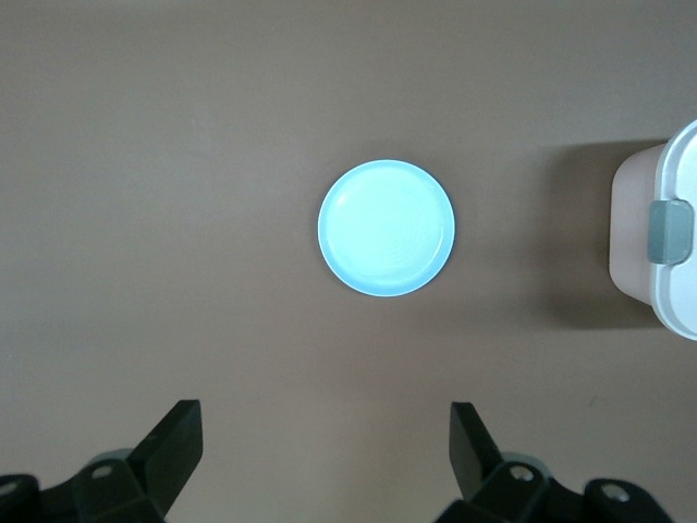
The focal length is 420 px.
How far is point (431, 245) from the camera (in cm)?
58.6
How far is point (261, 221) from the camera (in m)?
0.601
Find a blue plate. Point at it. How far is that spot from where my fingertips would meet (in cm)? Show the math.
Where the fingertips would meet: at (325, 425), depth: about 16.4 cm
Blue plate: at (386, 228), depth: about 58.8 cm
Forward = object depth - fingertip depth = 58.8 - 16.4 = 42.4 cm
Right of the fingertips: about 5.8 cm
Down from the fingertips: about -11.5 cm
Distance = sqrt(forward^2 + right^2 + down^2) = sqrt(42.4^2 + 5.8^2 + (-11.5)^2) = 44.3 cm
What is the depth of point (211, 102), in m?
0.581
